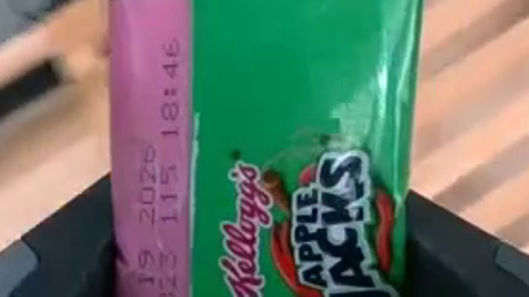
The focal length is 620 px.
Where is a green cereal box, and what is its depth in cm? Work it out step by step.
Pixel: (267, 166)
Opposite edges: (113, 176), (408, 176)
Size in the image = 408 - 113 = 295 px
Real size ≈ 3.6 cm
Depth = focal length · real size / size in the image = 620 · 3.6 / 295 = 7.6 cm
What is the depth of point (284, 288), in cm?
7.4
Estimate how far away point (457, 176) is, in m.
0.260
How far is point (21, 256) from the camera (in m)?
0.068
